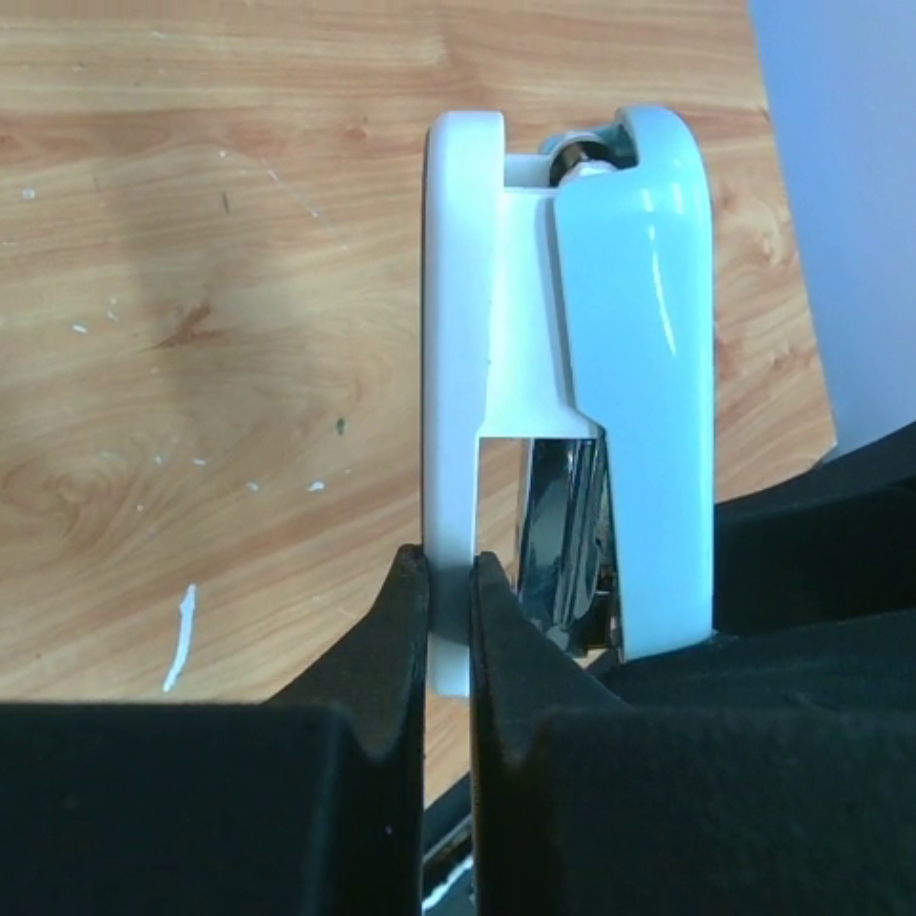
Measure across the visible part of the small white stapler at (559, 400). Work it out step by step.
True span ~ 4.3 cm
Edges: (422, 400), (712, 400)
Span in pixels = 712 - 422 = 290 px
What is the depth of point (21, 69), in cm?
23.7
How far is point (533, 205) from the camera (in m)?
0.111
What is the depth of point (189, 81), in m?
0.275
